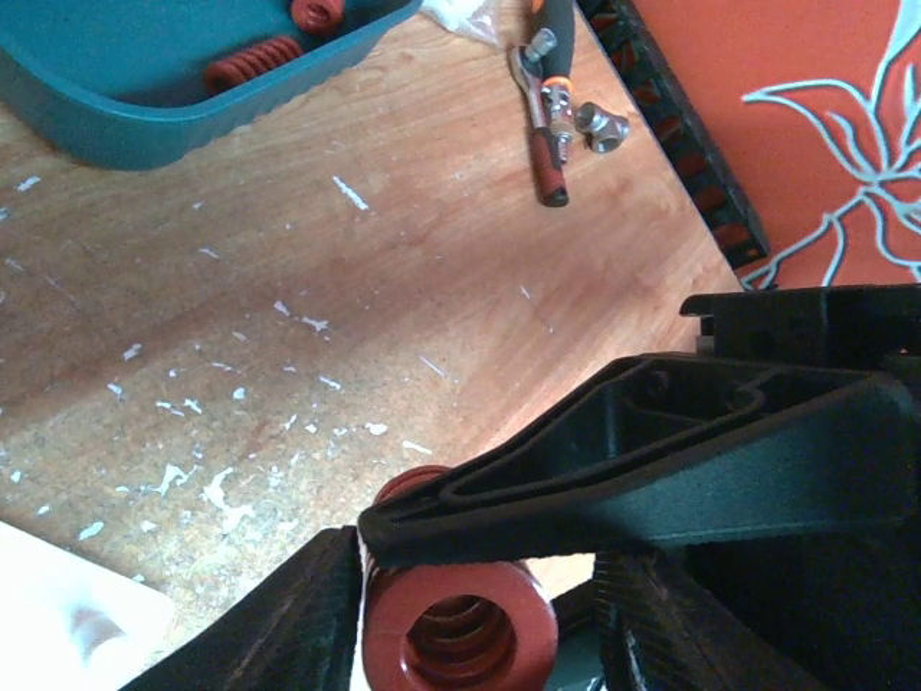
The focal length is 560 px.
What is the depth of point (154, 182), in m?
0.28
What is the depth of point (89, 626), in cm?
20.4
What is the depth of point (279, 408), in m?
0.28
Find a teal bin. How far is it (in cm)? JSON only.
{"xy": [101, 75], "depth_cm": 27.0}
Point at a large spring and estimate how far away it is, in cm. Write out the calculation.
Pixel: (261, 58)
Opposite edges: (204, 83), (297, 43)
Size in pixels = √((297 − 204)² + (83 − 43)²) = 101 px
Physical size ≈ 5.6 cm
Depth = focal length × physical size / size in pixels = 560 × 5.6 / 101 = 31.0 cm
